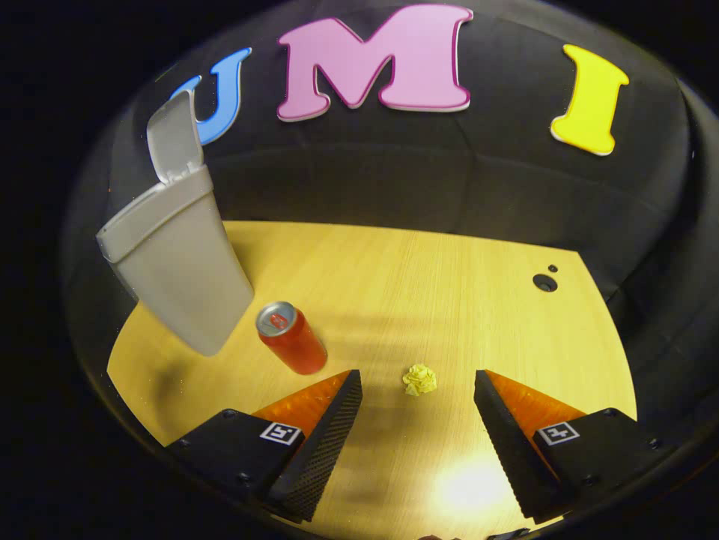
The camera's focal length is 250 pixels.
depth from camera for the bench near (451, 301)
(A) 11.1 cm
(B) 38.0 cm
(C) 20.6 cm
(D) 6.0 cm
B
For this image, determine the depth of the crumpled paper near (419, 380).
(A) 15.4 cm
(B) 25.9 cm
B
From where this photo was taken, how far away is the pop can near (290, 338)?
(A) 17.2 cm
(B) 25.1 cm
B
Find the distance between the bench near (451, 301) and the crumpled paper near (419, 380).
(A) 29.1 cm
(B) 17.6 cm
B
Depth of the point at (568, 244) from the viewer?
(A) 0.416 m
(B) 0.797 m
A
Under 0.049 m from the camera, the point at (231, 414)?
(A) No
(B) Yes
A
